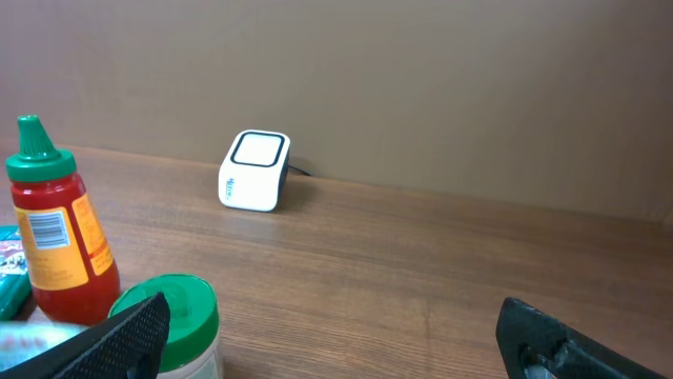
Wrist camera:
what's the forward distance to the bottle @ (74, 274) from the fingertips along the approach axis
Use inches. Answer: Approximately 5.7 inches.
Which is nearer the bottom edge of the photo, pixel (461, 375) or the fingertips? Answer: Pixel (461, 375).
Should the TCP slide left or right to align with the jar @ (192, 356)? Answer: Left.
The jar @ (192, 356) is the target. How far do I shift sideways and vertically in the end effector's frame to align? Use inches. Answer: Left: 3.3 inches, down: 4.1 inches.
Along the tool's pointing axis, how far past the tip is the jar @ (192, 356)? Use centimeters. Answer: Approximately 7.1 centimeters.
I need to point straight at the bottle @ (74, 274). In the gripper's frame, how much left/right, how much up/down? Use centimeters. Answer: Left: 21.0 centimeters, down: 10.5 centimeters.
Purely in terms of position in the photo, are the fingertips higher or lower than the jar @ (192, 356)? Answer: Higher.
